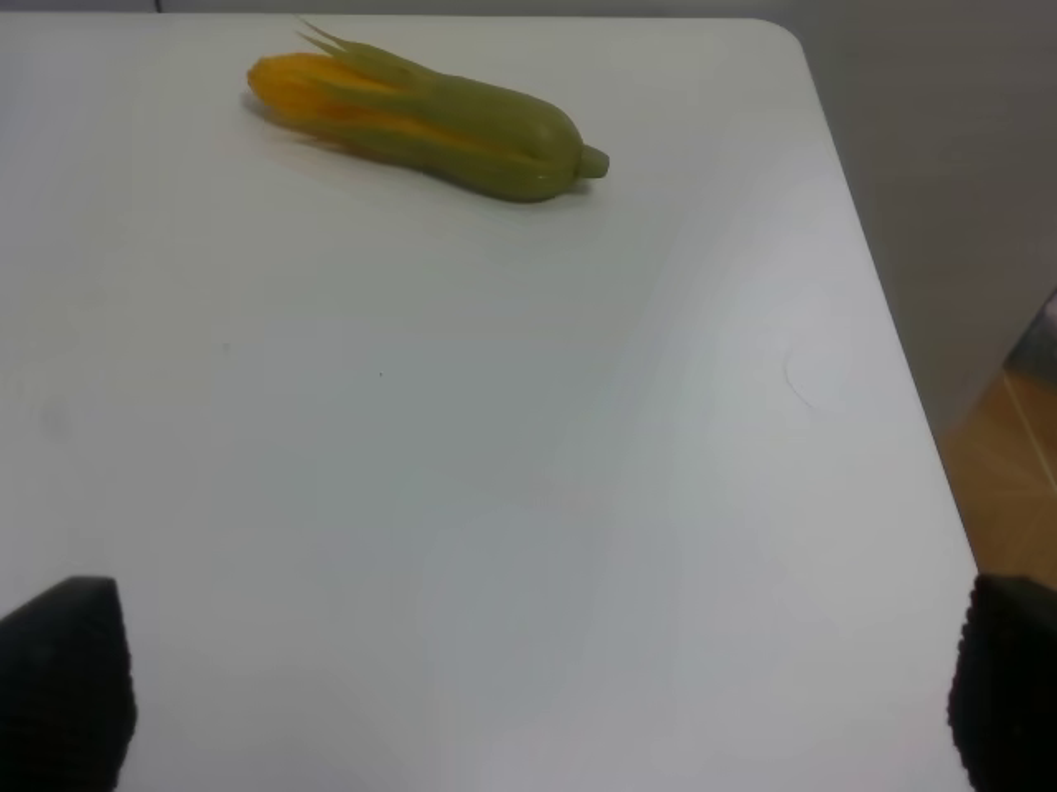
Q1. Ignore everything else; how wide is the corn cob seen at (431, 124) in inches?
A1. 2.0 in

Q2. Looking at this picture, how long is the corn cob seen at (431, 124) in inches?
A2. 7.6 in

Q3. Camera-to-corn cob seen at (431, 124) range in inches?
A3. 20.5 in

